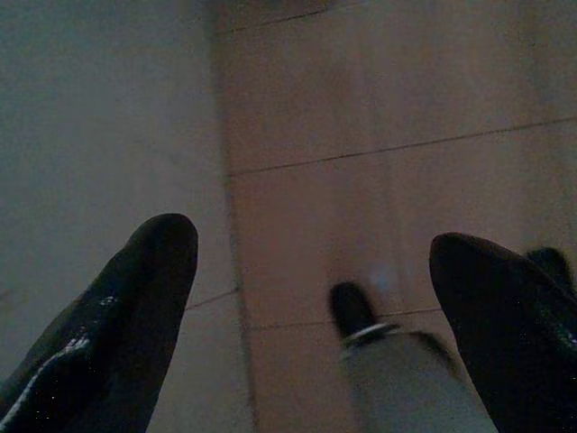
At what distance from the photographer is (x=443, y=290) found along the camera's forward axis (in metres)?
0.095

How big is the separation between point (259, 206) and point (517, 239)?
454mm

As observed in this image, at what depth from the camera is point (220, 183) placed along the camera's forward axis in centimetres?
63.9

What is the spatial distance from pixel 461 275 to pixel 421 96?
0.650m

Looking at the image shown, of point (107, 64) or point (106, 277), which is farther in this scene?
point (107, 64)

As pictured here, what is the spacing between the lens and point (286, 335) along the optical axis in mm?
670

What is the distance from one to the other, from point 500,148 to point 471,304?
2.155ft

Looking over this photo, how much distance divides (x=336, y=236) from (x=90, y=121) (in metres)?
0.446

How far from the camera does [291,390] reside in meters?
0.660

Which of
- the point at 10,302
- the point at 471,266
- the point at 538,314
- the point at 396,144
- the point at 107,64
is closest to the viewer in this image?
the point at 538,314

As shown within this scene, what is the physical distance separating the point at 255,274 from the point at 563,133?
594 millimetres

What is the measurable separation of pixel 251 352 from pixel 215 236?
0.236 m

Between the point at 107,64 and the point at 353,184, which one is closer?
the point at 107,64

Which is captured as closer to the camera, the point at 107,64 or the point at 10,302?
the point at 10,302

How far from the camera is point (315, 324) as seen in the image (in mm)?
665

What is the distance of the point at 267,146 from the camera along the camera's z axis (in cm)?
69.5

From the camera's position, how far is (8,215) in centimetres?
23.1

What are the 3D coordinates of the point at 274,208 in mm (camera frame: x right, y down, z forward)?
(-32, -17, 686)

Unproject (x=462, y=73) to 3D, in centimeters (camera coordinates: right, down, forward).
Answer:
(30.9, -26.1, 65.5)

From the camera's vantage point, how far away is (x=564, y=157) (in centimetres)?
62.0

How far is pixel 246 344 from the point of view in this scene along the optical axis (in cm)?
66.2

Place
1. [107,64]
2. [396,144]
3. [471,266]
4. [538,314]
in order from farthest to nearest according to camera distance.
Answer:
[396,144], [107,64], [471,266], [538,314]

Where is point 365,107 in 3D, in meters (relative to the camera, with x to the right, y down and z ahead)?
(0.137, -0.204, 0.674)
